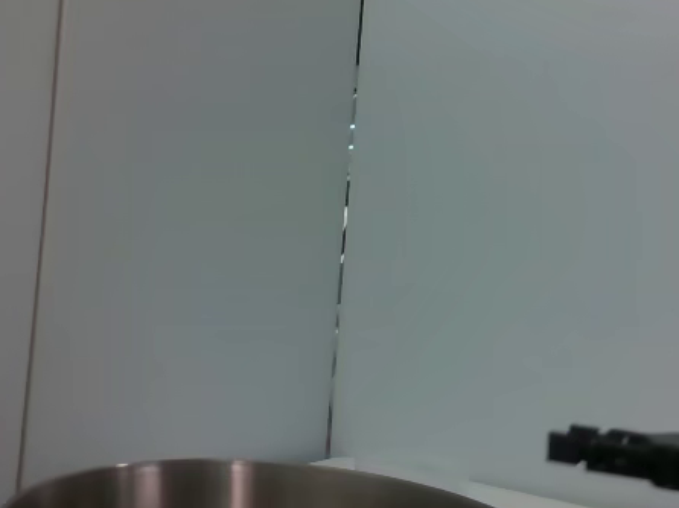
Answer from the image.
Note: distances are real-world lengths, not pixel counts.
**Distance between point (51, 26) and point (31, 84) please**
about 4.5 cm

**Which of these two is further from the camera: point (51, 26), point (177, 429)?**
point (177, 429)

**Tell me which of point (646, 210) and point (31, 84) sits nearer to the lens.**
point (31, 84)

